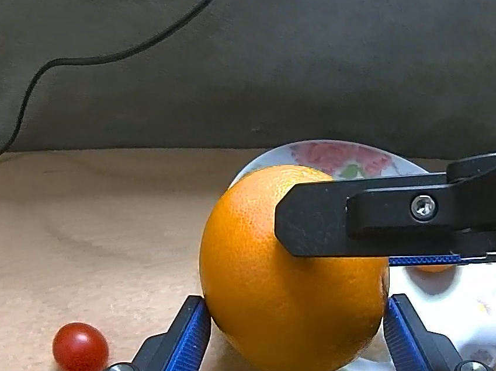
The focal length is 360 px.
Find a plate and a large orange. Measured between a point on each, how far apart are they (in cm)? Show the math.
Plate: at (480, 317), depth ≈ 18.3 cm
Large orange: at (270, 287), depth ≈ 9.5 cm
Gap in the image plane ≈ 12.1 cm
Depth gap = 18.3 - 9.5 = 8.8 cm
Distance = √(gap in the image plane² + depth gap²) = √(12.1² + 8.8²) = 15.0 cm
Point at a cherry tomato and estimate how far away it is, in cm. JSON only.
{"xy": [80, 349], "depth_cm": 11.7}
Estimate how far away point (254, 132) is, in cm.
25.9
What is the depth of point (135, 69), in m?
0.192
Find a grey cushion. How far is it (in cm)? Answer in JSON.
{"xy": [246, 25], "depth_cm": 19.4}
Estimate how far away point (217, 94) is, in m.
0.225
